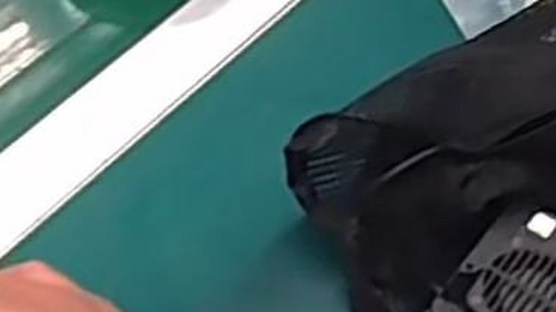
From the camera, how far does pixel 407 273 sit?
482 mm

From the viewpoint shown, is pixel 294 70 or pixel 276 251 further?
pixel 294 70

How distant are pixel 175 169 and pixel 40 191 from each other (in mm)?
61

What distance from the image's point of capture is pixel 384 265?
48.5cm

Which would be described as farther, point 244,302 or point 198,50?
point 198,50

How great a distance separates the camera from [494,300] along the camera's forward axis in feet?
1.516

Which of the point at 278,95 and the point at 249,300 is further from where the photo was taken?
the point at 278,95

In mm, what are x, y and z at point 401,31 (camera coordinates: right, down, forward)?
(62, -63, 591)

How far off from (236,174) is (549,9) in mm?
162

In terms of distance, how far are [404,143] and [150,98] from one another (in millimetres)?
155

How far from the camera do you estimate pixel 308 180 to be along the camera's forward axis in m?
0.495

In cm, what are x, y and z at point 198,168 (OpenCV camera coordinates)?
(-3.6, 0.5, 55.4)

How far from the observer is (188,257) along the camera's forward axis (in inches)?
20.66

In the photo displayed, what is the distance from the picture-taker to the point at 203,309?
512mm

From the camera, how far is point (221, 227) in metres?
0.535

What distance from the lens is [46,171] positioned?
0.559m

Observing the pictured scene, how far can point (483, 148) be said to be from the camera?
0.483 metres

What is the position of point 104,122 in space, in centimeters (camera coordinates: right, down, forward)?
(-8.2, -1.6, 57.0)

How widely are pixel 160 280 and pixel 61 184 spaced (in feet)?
0.235
